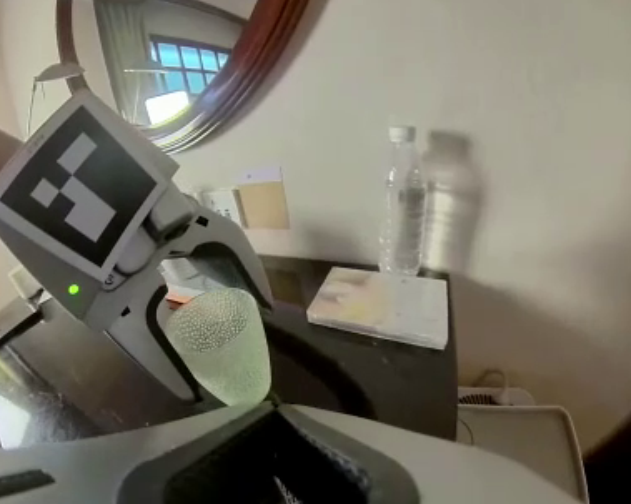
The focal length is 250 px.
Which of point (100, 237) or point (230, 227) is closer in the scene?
point (100, 237)

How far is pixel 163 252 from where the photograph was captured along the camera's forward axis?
138mm

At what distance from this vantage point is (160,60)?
1.266 feet

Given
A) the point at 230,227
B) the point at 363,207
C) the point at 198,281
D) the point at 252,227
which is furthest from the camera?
the point at 252,227

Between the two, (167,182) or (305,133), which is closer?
(167,182)

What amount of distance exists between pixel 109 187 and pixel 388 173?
36.3 centimetres

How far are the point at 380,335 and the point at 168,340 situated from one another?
23.6 cm

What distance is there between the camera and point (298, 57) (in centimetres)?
33.2

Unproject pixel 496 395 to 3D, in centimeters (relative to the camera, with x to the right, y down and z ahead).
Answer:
(39.2, 28.6, 43.1)

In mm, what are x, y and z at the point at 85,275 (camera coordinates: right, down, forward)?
(-100, 8, 83)

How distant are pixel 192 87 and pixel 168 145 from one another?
13.0cm

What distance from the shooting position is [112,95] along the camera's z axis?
460 millimetres

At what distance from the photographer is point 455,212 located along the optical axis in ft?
1.198

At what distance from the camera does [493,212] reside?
1.127 feet

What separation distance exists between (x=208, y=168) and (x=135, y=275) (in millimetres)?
419

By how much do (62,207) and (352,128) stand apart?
0.369m

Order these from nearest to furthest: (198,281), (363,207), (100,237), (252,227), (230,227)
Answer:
(100,237), (230,227), (198,281), (363,207), (252,227)

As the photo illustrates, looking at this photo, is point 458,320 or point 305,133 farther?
point 458,320

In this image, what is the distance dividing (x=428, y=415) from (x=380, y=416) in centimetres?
4.7

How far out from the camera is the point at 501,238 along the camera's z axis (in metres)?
0.355

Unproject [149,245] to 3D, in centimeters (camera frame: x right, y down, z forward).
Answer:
(-9.4, -0.5, 12.4)

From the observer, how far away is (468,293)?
16.23 inches

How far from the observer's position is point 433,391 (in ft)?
0.743
